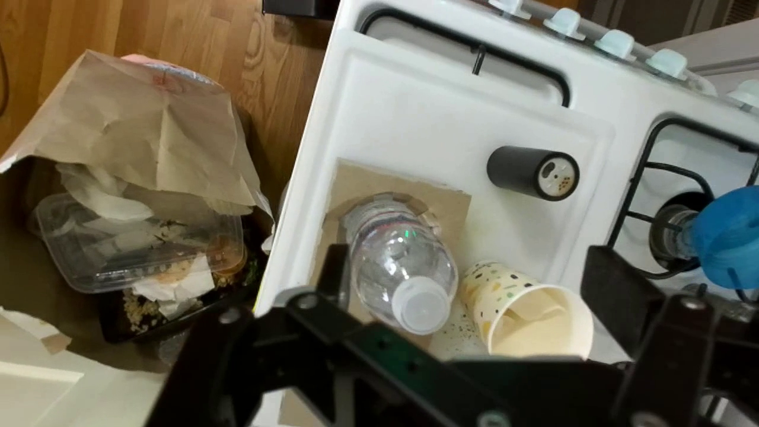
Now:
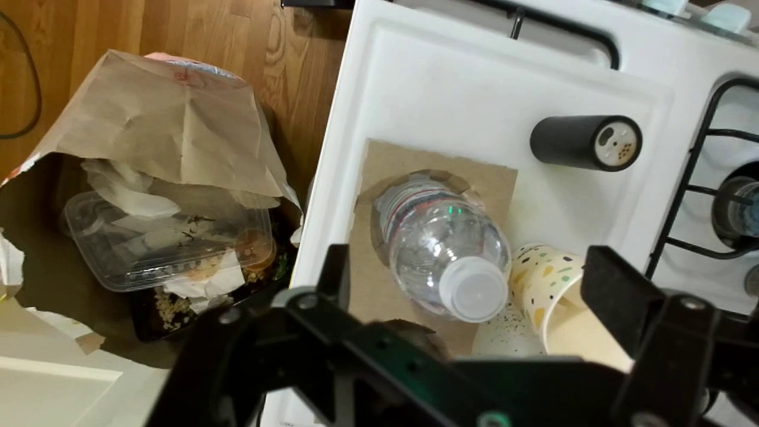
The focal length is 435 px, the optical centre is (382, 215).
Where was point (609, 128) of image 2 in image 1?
[551, 162]
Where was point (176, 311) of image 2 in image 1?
[144, 313]
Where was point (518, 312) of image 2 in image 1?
[471, 323]
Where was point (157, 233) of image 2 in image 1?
[128, 235]
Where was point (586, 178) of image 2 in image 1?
[534, 204]
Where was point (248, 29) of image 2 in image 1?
[227, 33]
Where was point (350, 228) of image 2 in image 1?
[317, 243]
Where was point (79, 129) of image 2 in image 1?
[57, 132]
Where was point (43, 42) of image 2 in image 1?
[13, 33]
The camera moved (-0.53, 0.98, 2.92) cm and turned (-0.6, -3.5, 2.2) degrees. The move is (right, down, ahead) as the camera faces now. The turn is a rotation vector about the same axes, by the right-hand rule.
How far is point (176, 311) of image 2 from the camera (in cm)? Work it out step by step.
Same point in image 1: (144, 313)
Lens distortion: small
Corrected for the turn = (144, 313) rotated by (0.6, 3.5, -2.2) degrees = (182, 314)
Parallax in x = 182 - 176 = 6 px, too small to triangulate
Depth: about 60.0 cm
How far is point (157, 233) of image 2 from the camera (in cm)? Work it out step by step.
Same point in image 1: (128, 235)
Lens distortion: small
Corrected for the turn = (128, 235) rotated by (0.6, 3.5, -2.2) degrees = (163, 239)
Parallax in x = 163 - 157 = 6 px, too small to triangulate
Depth: about 57.1 cm
